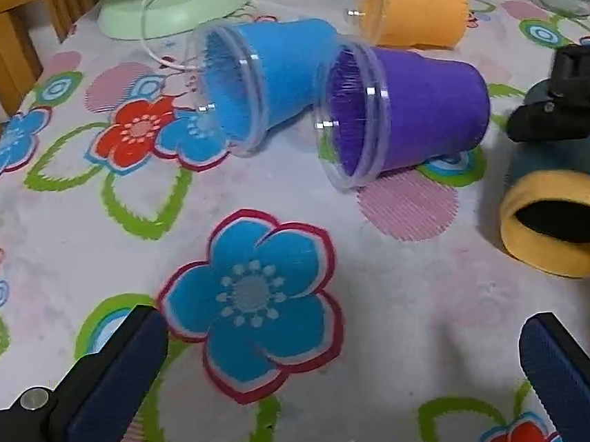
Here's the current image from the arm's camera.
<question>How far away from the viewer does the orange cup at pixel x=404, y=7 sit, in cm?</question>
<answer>around 28.0 cm</answer>
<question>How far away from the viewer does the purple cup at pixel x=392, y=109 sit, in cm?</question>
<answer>around 18.4 cm</answer>
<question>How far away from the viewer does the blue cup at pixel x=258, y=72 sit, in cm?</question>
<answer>around 20.3 cm</answer>
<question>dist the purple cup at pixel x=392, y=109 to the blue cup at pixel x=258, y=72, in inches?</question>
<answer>around 2.8 in</answer>
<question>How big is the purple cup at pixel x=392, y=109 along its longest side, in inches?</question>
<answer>around 3.7 in</answer>
